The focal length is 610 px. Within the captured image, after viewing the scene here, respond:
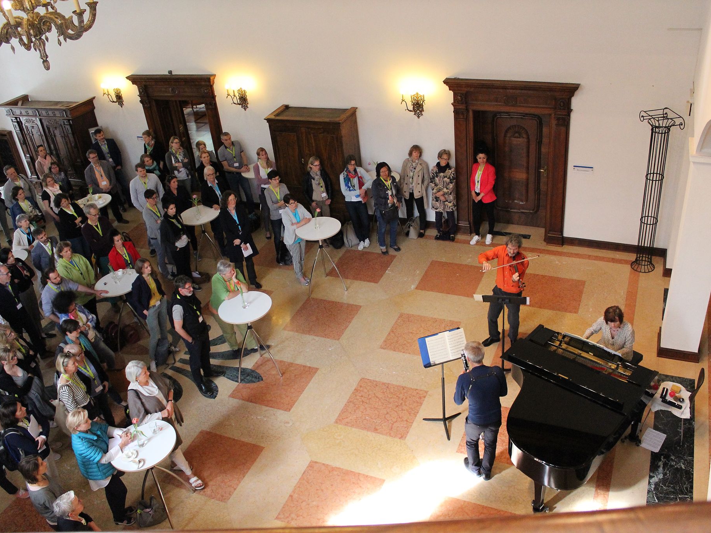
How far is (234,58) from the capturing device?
10326 mm

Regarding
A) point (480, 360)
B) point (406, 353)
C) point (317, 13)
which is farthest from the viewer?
point (317, 13)

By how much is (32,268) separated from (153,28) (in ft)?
15.1

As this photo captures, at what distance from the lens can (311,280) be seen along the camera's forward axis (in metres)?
9.36

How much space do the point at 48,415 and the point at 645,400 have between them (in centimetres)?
611

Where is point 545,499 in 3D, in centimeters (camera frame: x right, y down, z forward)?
(176, 215, 563)

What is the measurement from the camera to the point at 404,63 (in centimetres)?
920

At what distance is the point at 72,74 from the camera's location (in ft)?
39.2

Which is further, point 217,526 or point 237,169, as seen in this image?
point 237,169

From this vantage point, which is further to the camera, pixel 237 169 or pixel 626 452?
pixel 237 169

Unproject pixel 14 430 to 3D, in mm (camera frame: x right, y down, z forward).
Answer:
(-3089, 1487, 5516)

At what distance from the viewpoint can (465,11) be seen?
8.44 meters

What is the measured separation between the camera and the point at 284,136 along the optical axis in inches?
399

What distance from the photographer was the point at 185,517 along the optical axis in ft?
19.1

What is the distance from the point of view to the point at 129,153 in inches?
488

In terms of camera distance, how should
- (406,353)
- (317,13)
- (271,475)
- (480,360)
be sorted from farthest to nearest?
(317,13) > (406,353) > (271,475) > (480,360)

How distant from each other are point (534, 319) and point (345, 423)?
116 inches

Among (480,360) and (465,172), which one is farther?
(465,172)

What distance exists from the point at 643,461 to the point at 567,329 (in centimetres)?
217

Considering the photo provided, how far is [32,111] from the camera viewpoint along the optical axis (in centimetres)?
1213

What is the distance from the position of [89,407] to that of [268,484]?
6.43ft

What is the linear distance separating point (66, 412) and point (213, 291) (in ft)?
6.49

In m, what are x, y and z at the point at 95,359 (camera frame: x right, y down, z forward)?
(-2.88, 1.02, 6.73)
